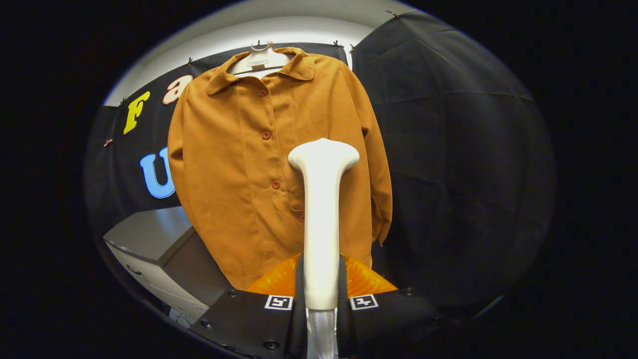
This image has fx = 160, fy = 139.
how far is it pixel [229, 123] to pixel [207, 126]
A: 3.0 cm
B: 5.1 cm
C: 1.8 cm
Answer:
B
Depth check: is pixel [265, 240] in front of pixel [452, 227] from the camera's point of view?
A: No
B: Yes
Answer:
B
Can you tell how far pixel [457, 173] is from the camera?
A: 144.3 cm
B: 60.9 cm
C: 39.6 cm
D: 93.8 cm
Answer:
C
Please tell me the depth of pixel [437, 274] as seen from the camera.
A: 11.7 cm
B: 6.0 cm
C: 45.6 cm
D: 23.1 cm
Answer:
C
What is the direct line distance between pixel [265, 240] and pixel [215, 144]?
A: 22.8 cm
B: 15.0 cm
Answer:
A
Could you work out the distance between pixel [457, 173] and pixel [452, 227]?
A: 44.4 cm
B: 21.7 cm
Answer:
B
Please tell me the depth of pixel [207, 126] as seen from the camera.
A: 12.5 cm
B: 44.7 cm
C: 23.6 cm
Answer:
C
